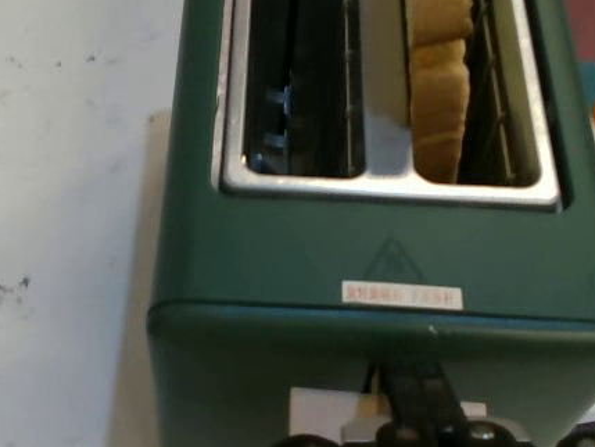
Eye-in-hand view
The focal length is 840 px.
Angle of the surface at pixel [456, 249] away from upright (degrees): 86
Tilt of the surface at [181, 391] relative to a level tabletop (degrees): 89
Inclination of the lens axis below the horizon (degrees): 55
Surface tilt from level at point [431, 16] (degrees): 82
